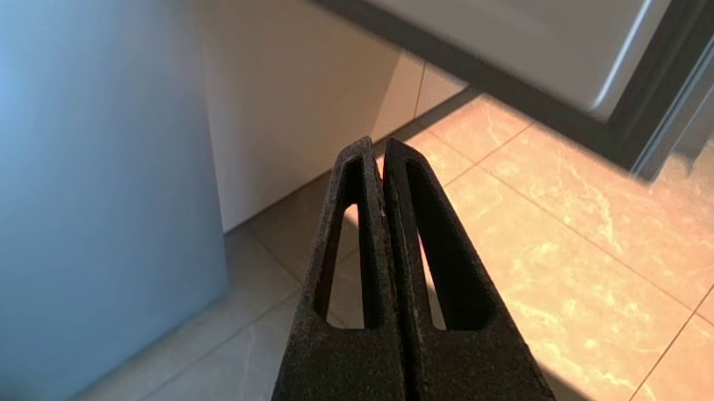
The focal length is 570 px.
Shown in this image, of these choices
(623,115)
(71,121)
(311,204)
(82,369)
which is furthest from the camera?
(311,204)

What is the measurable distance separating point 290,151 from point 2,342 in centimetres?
61.5

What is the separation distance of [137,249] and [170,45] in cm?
35.1

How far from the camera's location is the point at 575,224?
1.403 metres

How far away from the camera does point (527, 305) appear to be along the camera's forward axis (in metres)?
1.233

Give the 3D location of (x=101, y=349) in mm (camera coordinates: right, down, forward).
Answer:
(-447, 261, 980)

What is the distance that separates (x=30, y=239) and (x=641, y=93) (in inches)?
28.75

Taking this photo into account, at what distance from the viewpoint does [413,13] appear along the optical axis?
39.6cm

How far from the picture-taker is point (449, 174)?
1477 mm

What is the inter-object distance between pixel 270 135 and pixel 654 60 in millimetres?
860

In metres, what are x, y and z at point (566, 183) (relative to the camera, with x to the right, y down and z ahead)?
(0.544, -0.045, 1.499)

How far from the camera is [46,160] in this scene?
2.238ft

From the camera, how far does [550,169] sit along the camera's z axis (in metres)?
1.533

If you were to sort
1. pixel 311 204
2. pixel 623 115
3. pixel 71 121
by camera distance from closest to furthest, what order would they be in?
pixel 623 115
pixel 71 121
pixel 311 204

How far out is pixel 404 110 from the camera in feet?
4.609

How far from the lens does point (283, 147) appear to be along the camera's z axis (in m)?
1.160

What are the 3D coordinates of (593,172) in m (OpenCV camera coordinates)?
(0.627, -0.076, 1.529)

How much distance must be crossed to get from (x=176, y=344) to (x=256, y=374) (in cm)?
17.1

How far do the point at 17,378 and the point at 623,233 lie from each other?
130.2 cm

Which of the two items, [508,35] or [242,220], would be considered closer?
[508,35]

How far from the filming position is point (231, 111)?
98.2 cm

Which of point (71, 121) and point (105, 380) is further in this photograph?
point (105, 380)

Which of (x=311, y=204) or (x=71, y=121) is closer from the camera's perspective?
(x=71, y=121)
